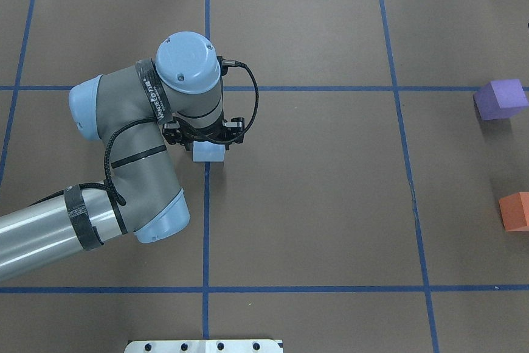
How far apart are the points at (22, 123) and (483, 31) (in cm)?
102.1
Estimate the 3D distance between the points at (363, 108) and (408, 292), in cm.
36.4
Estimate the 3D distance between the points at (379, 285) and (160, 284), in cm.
39.1
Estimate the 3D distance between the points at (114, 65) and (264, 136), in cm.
35.9
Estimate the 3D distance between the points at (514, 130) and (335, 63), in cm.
38.5
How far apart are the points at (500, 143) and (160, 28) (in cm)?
74.9
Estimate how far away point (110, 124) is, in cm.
52.7
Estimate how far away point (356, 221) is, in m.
0.800
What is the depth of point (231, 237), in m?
0.791
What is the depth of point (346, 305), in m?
0.754
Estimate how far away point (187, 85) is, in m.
0.516
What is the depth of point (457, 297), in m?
0.760
